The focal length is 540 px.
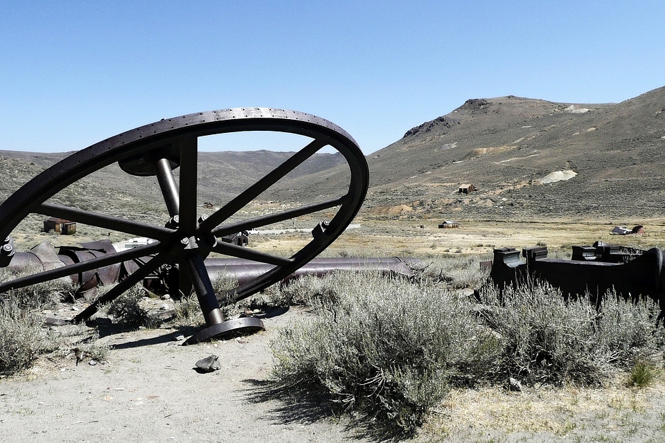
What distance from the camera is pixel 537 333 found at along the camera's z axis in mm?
4457

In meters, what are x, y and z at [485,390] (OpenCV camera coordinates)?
(1.15, 1.27, 4.03)

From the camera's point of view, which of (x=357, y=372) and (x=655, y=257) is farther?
(x=655, y=257)

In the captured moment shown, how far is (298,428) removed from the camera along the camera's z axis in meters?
3.56

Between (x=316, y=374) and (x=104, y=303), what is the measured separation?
377 cm

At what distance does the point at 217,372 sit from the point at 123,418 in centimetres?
119

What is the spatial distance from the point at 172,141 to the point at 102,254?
4.58 metres

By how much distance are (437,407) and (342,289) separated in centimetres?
379

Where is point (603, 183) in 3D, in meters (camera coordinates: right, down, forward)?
(25.12, -3.56, 49.78)

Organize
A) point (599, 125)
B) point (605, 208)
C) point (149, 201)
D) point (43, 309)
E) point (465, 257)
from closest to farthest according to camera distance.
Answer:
point (43, 309) → point (465, 257) → point (605, 208) → point (149, 201) → point (599, 125)

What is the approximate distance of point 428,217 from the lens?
45750 mm

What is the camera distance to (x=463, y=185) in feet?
196

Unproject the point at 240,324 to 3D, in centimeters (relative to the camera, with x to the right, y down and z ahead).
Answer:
(-93, 105, 547)

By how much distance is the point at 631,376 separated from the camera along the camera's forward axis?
161 inches

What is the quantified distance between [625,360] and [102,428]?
407cm

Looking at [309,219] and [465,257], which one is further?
[309,219]

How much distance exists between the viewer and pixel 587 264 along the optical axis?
565 centimetres

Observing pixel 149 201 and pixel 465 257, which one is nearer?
pixel 465 257

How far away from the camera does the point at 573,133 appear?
7781 centimetres

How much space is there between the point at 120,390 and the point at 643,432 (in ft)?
12.4

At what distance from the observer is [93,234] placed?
26016mm

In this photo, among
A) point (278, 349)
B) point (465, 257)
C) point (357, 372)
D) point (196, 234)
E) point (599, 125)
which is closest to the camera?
point (357, 372)

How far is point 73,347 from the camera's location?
5270mm
